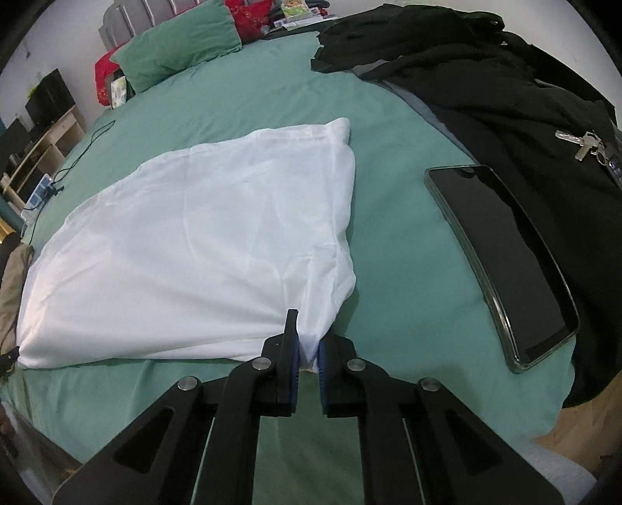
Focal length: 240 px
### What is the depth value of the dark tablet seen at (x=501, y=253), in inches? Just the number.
4.9

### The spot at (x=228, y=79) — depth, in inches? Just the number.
16.7

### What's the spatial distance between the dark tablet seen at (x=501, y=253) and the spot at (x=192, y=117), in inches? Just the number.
18.3

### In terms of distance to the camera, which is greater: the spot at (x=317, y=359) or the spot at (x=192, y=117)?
spot at (x=192, y=117)

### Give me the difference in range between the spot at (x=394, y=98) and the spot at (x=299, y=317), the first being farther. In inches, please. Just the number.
5.6

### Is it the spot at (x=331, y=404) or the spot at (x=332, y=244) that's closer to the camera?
spot at (x=331, y=404)

